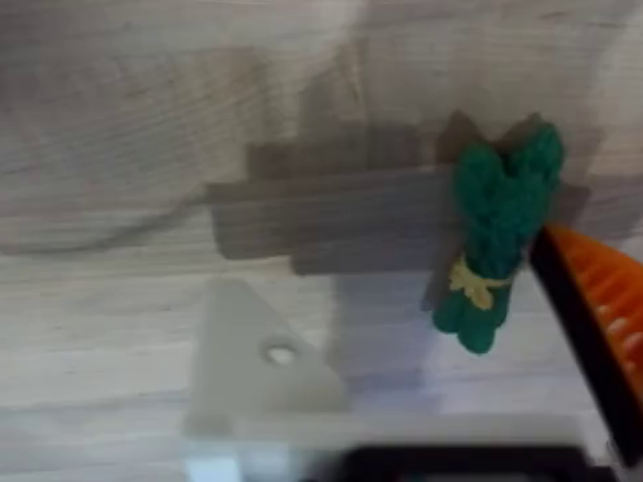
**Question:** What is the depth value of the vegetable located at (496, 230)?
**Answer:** about 7.3 in

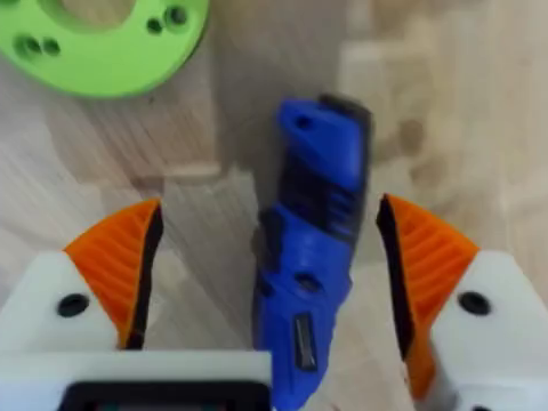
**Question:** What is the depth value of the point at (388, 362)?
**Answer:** about 12.4 in

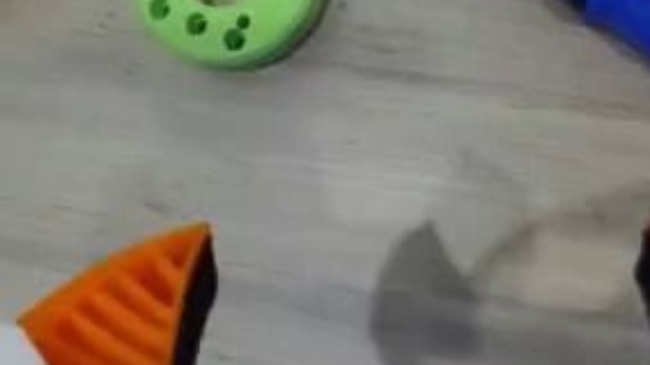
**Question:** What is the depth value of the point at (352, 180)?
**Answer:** about 15.0 in

